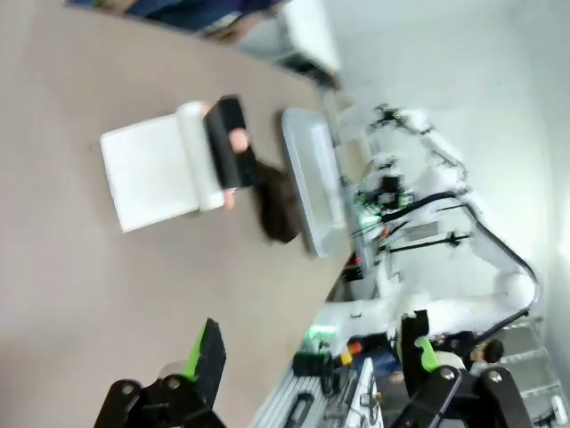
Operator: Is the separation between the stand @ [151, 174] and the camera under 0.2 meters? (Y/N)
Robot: N
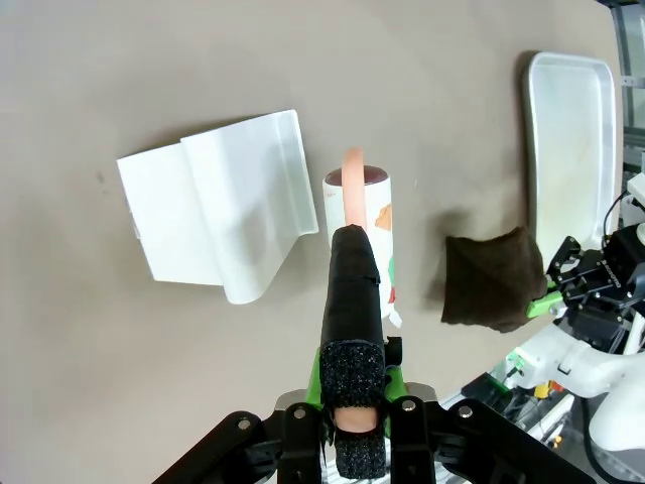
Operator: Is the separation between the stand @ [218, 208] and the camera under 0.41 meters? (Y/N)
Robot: Y
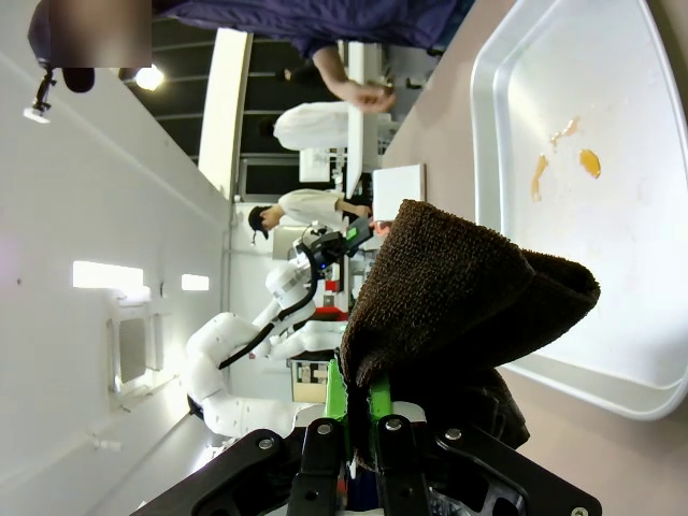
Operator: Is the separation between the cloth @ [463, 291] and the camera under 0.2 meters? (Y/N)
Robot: Y
